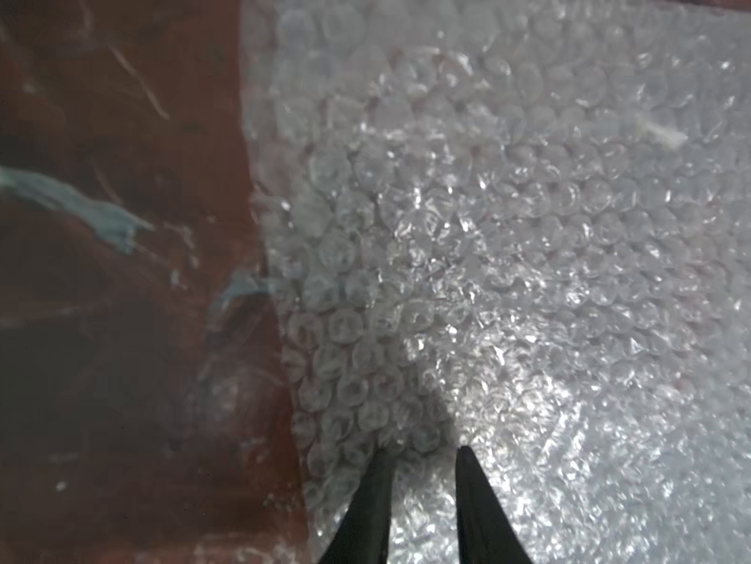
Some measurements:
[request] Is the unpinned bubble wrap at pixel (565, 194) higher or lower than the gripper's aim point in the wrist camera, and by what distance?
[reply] up by 6.7 cm
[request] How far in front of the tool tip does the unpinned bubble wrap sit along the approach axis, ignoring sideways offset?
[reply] about 3.3 cm
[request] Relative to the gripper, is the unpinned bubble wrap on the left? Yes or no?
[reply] no
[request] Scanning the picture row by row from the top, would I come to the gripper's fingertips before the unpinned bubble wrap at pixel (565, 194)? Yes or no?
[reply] no
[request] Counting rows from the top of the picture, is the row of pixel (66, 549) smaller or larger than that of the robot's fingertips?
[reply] larger
